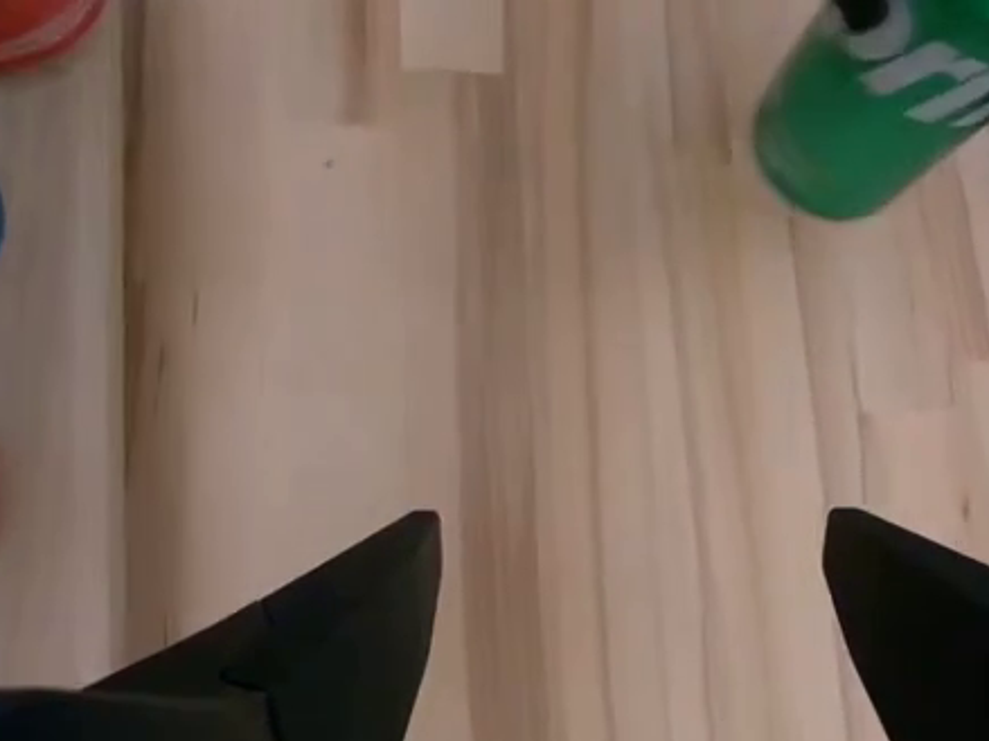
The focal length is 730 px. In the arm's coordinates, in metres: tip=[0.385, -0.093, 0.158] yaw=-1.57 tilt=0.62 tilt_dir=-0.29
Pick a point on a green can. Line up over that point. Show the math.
Green can: at (906, 68)
Spot straight below the gripper: (512, 559)
Offset right in the picture ~ 0.090 m
Offset up in the picture ~ 0.128 m
Picture right, in the arm's axes = (cos(yaw), sin(yaw)) = (cos(-1.57), sin(-1.57)) = (0.001, -1.000)
Picture up, in the arm's axes = (-sin(yaw), cos(yaw)) = (1.000, 0.001)
Move = offset right * picture right + offset up * picture up = 0.090 * (0.001, -1.000) + 0.128 * (1.000, 0.001) = (0.128, -0.090) m
Target = tip + move = (0.385, -0.093) + (0.128, -0.090) = (0.513, -0.183) m
Distance to move = sqrt(0.128**2 + (-0.090)**2) = 0.156 m
Already lined up (within 0.02 m)? 0.156 >= 0.02, so no
